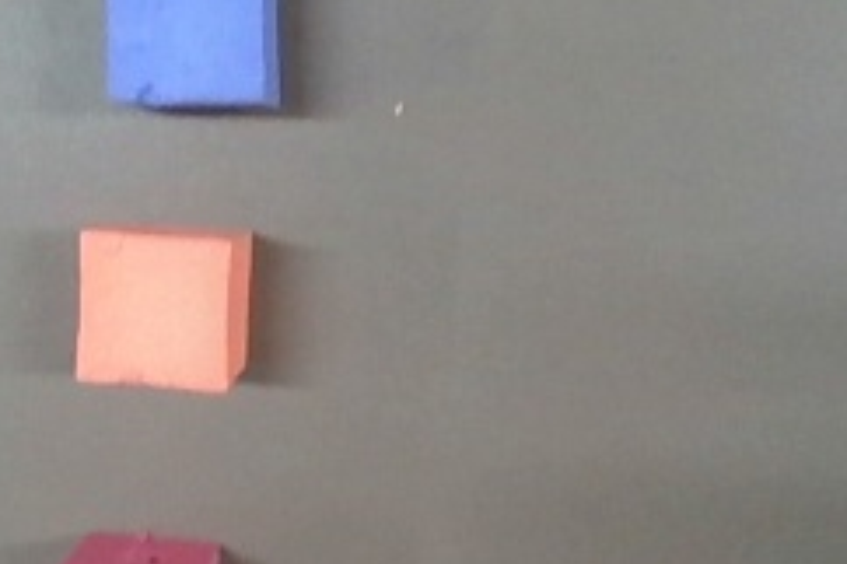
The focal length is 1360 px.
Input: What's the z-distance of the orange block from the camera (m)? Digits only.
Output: 0.530
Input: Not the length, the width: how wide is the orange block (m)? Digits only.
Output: 0.065
